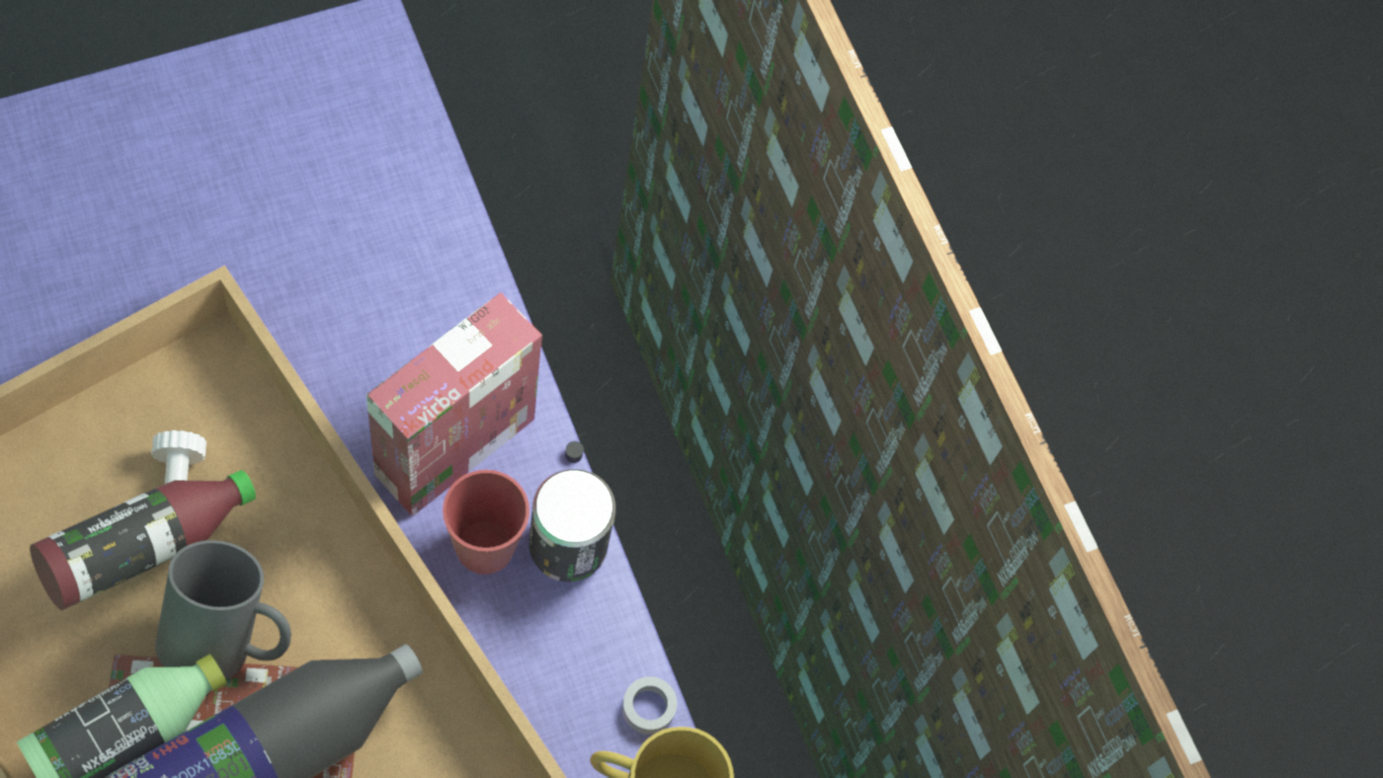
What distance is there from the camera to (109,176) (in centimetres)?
202.3

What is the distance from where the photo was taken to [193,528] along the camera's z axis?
5.911ft

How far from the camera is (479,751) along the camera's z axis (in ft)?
6.02

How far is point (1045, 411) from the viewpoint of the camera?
304.8 cm

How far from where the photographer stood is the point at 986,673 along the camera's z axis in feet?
6.63

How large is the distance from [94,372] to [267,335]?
0.557 feet

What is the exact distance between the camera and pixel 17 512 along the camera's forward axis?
1.88 m

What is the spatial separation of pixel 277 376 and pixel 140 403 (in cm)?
13.3

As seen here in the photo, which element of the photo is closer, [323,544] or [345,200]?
[323,544]

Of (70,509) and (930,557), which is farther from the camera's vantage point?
(930,557)

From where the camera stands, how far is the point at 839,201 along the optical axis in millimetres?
1993

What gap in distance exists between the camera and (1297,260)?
319.5 cm

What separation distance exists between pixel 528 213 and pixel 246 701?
1.46 m

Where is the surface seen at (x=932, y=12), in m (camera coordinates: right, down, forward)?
(0.388, -0.607, 3.306)

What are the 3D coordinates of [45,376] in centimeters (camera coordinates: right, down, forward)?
(-58.6, -1.1, 186.2)

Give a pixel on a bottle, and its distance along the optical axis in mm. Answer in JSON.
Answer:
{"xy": [122, 722], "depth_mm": 1707}

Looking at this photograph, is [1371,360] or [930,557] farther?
[1371,360]

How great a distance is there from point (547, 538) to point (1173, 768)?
0.57m
